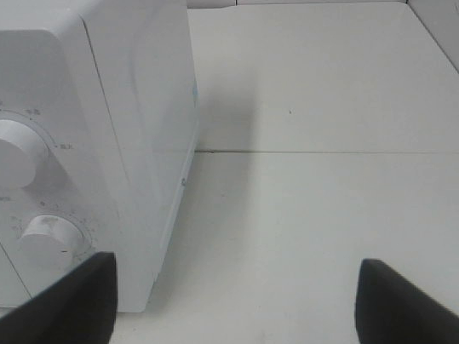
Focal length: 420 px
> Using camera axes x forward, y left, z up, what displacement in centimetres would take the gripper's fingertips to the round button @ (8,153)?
11.7, 13.1, 5.0
